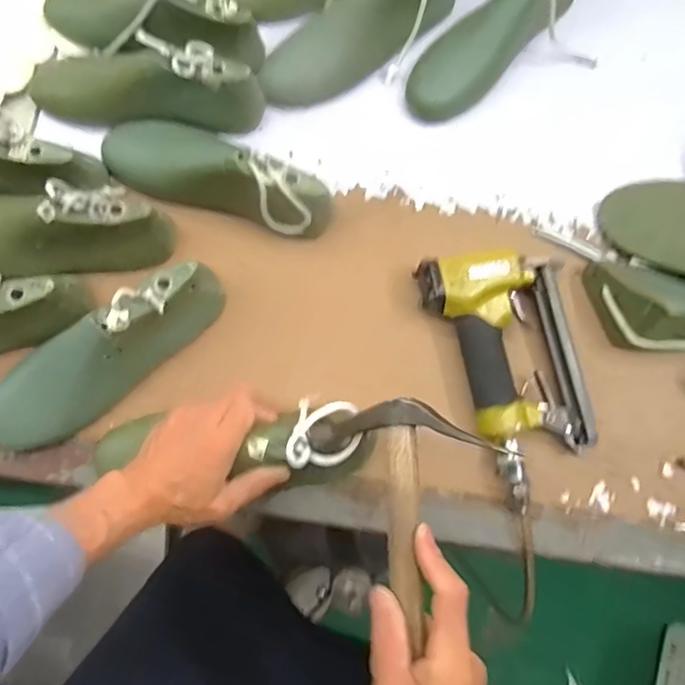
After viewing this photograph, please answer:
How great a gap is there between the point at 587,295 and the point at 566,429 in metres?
0.14

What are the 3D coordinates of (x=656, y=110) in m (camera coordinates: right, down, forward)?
(0.336, -0.250, 0.584)

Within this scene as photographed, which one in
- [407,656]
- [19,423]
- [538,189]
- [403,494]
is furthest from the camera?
[538,189]

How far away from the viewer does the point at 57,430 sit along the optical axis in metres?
0.51

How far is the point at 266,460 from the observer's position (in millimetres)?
454

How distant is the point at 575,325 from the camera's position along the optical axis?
1.806 ft

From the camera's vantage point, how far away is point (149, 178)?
576 millimetres

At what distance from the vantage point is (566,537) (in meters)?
0.52

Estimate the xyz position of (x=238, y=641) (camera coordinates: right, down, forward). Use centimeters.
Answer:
(-11.5, 32.5, 62.8)

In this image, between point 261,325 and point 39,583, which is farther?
point 261,325

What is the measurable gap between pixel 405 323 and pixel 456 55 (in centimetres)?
28.9

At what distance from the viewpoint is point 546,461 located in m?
0.52

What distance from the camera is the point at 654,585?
118.9 centimetres

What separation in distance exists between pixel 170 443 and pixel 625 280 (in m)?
0.44

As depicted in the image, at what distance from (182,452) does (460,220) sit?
0.35 metres

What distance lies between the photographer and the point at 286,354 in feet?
1.81

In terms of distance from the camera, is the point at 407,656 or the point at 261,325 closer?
the point at 407,656

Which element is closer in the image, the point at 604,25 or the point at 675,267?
the point at 675,267

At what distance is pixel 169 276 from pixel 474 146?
0.35m

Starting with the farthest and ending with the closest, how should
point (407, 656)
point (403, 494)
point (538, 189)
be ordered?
point (538, 189)
point (403, 494)
point (407, 656)

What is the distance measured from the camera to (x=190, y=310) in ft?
1.65

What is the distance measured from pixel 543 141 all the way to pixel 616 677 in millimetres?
1135

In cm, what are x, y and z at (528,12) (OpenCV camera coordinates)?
(18.8, -33.5, 53.7)
